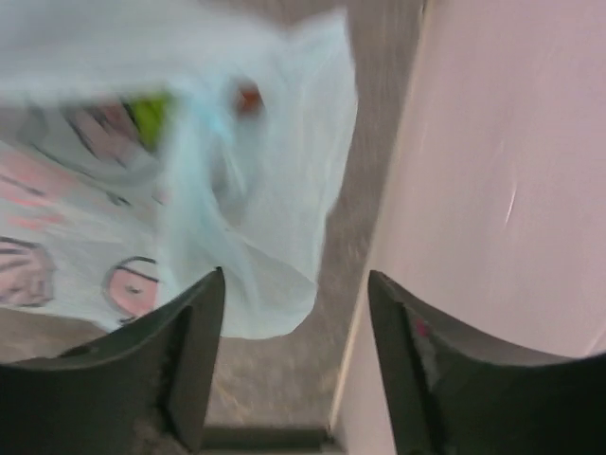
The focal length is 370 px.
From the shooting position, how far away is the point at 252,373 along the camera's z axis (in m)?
0.45

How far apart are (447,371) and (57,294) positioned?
0.751ft

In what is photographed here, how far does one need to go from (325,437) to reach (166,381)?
493 mm

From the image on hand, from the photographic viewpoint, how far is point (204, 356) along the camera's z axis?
0.393 feet

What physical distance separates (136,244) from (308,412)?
35.7 centimetres

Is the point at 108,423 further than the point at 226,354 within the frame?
No

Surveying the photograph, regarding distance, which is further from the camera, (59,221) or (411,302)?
(59,221)

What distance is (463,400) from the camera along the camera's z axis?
65 millimetres

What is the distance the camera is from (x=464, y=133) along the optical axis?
0.48 m

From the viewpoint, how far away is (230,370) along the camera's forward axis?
43.7 centimetres

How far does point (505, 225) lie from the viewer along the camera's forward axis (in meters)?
0.40

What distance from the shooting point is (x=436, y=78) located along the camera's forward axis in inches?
21.96

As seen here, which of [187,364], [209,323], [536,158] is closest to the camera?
[187,364]

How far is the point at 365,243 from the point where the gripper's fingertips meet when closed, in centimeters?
38.2

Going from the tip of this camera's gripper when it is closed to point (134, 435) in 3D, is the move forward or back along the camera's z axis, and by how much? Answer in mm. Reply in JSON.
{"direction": "back", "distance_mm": 79}

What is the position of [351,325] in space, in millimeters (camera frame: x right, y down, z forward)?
(70, 134, 512)

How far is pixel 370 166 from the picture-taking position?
523mm

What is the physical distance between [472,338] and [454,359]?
1.5 centimetres

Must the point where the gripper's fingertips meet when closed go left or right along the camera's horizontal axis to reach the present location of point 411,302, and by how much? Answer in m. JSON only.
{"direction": "right", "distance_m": 0.034}

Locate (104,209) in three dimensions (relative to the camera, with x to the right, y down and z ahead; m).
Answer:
(-0.125, -0.012, 0.234)

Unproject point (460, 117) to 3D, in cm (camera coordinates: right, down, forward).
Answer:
(21.6, -15.1, 49.8)

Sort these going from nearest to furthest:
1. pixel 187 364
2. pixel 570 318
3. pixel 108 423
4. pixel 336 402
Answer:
pixel 108 423 → pixel 187 364 → pixel 570 318 → pixel 336 402

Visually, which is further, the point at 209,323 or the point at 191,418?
the point at 209,323

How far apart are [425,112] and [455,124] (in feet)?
0.22

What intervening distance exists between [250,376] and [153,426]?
39.5 cm

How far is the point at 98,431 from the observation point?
61mm

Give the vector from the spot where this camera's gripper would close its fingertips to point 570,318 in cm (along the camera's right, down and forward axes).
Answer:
(24.0, 5.8, 17.4)
